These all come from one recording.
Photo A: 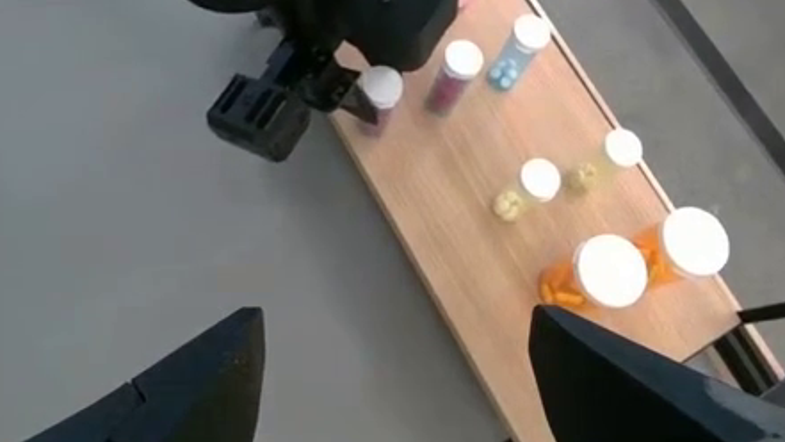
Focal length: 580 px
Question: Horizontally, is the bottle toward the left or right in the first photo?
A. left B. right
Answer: B.

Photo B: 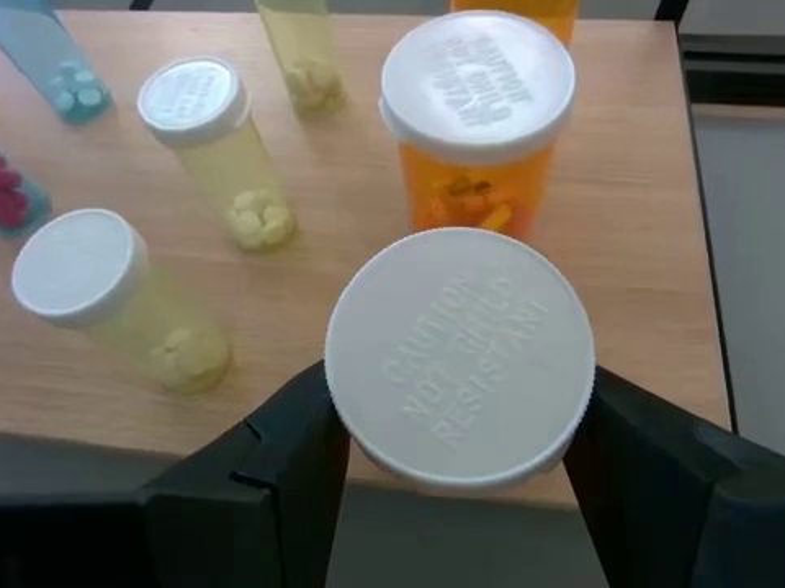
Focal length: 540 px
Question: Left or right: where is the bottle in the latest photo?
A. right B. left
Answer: B.

